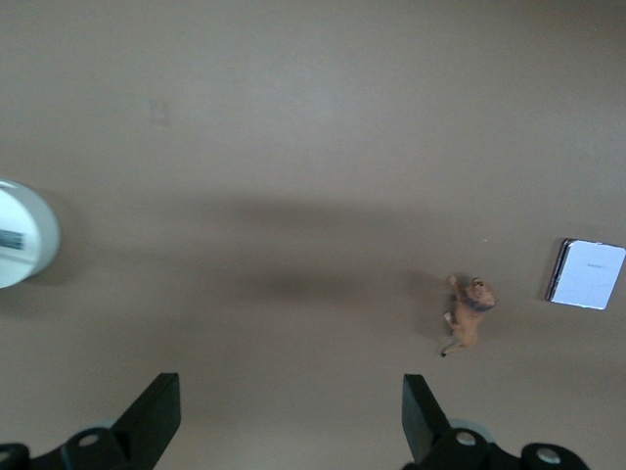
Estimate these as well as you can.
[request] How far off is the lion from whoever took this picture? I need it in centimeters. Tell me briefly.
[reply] 44.2 cm, roughly.
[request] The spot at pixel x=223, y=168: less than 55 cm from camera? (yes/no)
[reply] yes
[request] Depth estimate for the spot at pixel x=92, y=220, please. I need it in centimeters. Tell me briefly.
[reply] Somewhere near 43.5 cm.
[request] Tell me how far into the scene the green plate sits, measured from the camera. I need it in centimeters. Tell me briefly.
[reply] I can't spot any green plate.
